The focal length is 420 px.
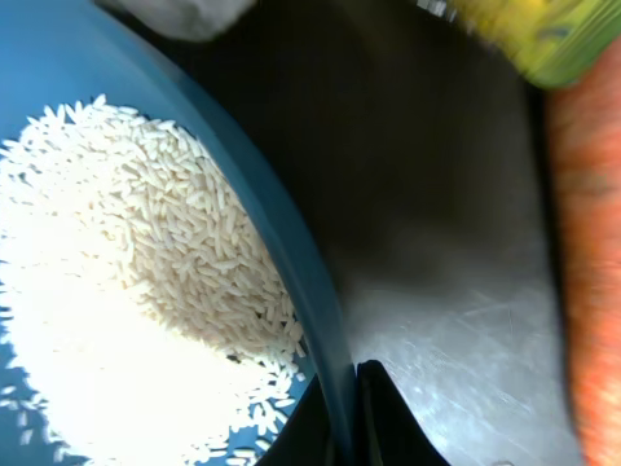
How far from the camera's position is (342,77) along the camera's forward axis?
132mm

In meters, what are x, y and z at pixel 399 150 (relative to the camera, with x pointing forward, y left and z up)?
(0.131, -0.028, 0.026)

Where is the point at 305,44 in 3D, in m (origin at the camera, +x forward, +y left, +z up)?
(0.133, 0.001, 0.059)

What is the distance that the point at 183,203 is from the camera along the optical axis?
0.127 m

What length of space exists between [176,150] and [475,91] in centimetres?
9.1

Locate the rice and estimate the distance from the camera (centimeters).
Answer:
[124,273], 13.7 centimeters

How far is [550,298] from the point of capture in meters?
0.126

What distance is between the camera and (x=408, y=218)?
133 millimetres

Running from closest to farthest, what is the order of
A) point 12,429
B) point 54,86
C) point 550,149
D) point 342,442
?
point 342,442, point 550,149, point 54,86, point 12,429

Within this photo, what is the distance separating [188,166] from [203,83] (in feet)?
0.114

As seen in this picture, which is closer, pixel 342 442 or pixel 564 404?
pixel 342 442

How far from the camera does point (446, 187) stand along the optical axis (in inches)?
5.08

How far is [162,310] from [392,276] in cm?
7.4

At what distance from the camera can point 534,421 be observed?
0.132 metres

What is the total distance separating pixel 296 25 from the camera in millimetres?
133

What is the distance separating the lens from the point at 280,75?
136 millimetres

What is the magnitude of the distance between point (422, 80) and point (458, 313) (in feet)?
0.245

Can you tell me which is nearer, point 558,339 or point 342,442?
point 342,442
